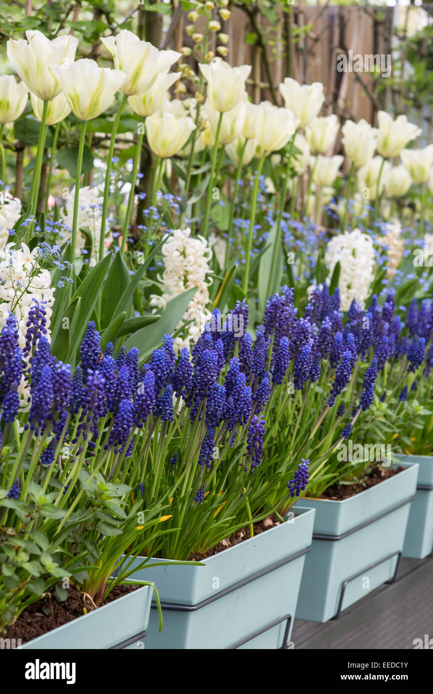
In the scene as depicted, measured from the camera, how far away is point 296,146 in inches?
122

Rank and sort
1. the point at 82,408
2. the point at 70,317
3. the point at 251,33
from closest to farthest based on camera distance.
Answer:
the point at 82,408, the point at 70,317, the point at 251,33

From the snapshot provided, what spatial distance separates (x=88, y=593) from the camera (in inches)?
45.4

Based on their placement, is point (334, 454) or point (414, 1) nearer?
point (334, 454)

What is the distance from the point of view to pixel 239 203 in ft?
11.4

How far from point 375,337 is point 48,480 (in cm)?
114

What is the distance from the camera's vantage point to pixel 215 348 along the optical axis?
55.4 inches

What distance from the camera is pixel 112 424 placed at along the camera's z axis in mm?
1093

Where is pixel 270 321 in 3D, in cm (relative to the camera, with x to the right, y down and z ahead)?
(12, -5, 163)

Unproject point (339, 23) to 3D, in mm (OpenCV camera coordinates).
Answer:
(800, -2112, 4891)

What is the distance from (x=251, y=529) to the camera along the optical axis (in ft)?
4.69

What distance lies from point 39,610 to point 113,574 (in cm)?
15

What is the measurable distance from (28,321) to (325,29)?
4.01 m

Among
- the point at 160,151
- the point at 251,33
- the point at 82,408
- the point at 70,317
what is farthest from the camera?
the point at 251,33

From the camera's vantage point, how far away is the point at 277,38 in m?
3.85

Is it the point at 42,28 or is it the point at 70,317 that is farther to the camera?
the point at 42,28

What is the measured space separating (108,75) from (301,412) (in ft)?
2.58

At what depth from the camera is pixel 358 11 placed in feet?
16.4

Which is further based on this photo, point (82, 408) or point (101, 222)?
point (101, 222)

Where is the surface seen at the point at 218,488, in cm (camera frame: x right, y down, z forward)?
(0, 26, 139)

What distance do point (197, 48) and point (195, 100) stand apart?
180 millimetres

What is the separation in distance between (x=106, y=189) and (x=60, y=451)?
2.27ft

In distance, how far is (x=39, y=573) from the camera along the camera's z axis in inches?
37.3
